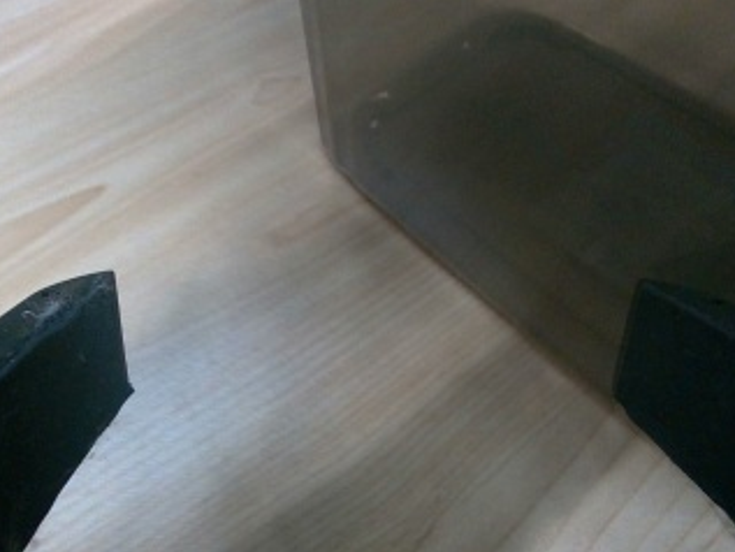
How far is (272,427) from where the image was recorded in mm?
135

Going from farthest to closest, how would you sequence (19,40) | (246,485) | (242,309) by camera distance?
(19,40), (242,309), (246,485)

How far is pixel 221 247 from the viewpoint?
0.523 feet

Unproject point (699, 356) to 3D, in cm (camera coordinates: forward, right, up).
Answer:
(7.4, 4.6, -1.1)

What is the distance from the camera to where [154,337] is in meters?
0.144

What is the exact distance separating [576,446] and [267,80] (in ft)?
0.540

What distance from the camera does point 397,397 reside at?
0.464 ft

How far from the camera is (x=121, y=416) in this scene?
133mm

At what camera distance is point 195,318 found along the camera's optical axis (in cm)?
14.8

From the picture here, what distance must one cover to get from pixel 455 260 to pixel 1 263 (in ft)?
0.474

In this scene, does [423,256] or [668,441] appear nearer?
[668,441]

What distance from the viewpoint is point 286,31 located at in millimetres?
209

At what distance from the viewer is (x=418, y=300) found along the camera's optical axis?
0.510ft

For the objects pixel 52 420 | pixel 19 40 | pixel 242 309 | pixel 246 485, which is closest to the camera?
pixel 52 420

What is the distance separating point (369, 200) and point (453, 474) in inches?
3.48

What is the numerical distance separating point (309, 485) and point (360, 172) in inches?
3.72

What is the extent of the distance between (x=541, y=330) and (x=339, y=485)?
7.1 centimetres

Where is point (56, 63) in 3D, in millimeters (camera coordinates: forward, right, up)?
(193, -127, 87)

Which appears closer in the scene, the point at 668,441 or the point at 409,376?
the point at 668,441

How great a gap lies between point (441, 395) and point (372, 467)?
28 millimetres

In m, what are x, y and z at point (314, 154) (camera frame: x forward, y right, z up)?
(0.179, -0.019, 0.043)

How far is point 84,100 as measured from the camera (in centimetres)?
18.5
